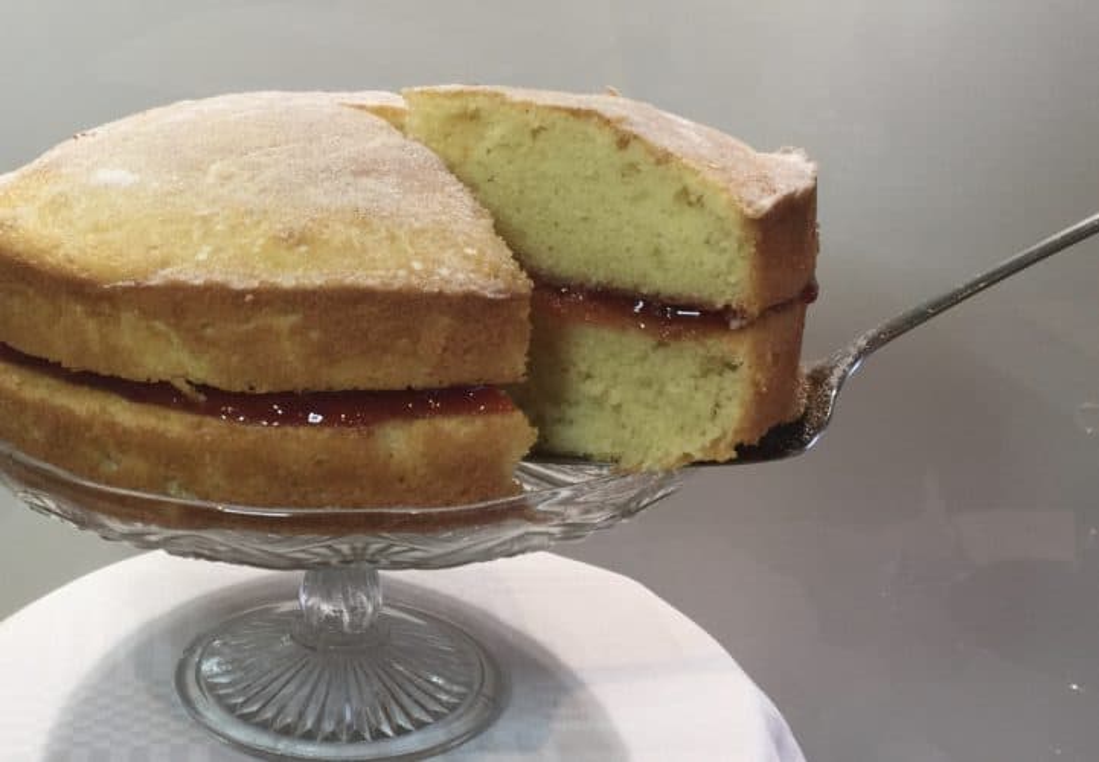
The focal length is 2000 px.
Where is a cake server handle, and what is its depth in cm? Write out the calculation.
Location: (970, 288)
Opposite edges: (845, 352), (1098, 218)
Size in pixels = √((1098 - 845)² + (352 - 218)²) = 286 px
Real size ≈ 8.5 cm
Depth = focal length × real size / size in pixels = 2000 × 8.5 / 286 = 59.4 cm
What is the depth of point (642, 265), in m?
0.566
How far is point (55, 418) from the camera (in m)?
0.506
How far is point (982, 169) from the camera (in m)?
0.767
